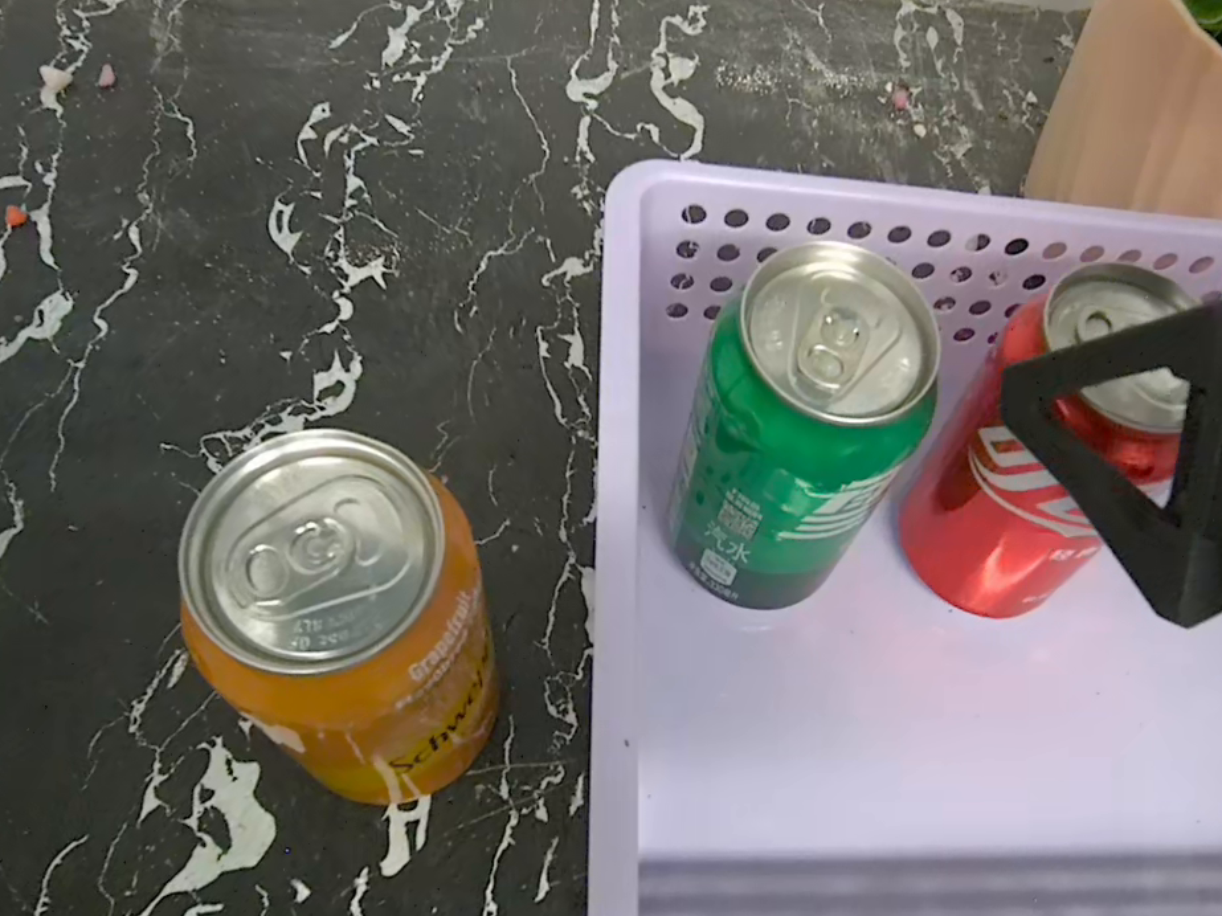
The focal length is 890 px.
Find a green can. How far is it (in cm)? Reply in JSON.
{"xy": [814, 395], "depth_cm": 22.3}
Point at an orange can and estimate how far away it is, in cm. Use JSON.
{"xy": [338, 632], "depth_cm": 18.5}
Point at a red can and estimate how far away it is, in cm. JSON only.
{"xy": [1000, 538], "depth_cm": 28.5}
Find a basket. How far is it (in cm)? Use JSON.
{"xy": [947, 835], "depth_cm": 30.1}
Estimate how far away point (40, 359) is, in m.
0.321
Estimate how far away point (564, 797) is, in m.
0.289
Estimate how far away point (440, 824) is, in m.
0.280
